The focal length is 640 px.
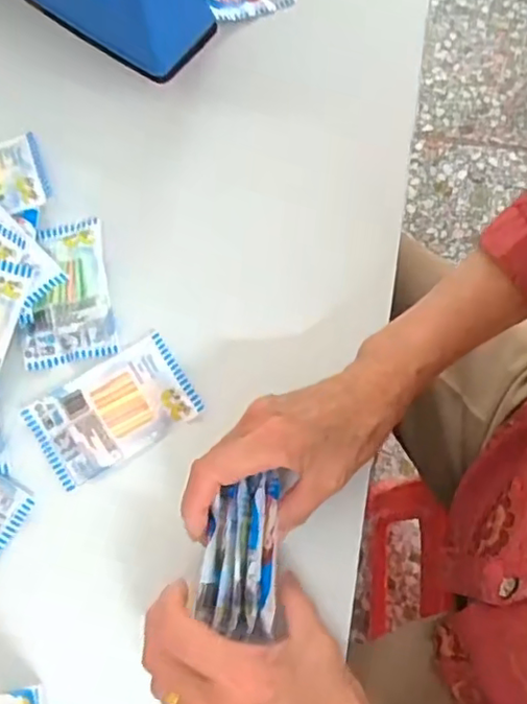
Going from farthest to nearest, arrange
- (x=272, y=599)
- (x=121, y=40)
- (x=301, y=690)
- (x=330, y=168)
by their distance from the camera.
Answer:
1. (x=330, y=168)
2. (x=121, y=40)
3. (x=272, y=599)
4. (x=301, y=690)

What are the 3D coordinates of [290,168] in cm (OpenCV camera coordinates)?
(3.0, -16.3, 61.6)

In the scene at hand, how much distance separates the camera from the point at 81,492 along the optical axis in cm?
43.0

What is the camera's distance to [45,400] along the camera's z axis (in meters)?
0.451

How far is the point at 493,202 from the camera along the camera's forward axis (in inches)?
48.73

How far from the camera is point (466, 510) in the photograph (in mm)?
463

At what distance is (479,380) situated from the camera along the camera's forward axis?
0.531m

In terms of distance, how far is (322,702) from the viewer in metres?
0.295

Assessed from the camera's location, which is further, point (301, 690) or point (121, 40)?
point (121, 40)

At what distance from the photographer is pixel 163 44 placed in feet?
1.691

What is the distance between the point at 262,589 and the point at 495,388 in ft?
0.918

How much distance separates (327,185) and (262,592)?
0.395 metres

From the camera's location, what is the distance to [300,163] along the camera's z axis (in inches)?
23.95

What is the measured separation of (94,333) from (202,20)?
25.5 cm

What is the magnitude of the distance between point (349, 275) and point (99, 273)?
266 millimetres

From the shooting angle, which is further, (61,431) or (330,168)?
(330,168)

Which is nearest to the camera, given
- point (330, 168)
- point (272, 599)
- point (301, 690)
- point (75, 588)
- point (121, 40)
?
point (301, 690)

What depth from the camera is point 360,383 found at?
14.60 inches

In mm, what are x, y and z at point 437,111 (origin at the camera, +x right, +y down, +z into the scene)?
(367, -486, 1349)

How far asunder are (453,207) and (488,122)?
22.7cm

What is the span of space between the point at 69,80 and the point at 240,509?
0.458 meters

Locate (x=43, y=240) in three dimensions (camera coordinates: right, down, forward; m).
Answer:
(-0.147, -0.072, 0.484)

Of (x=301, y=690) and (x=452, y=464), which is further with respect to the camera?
(x=452, y=464)
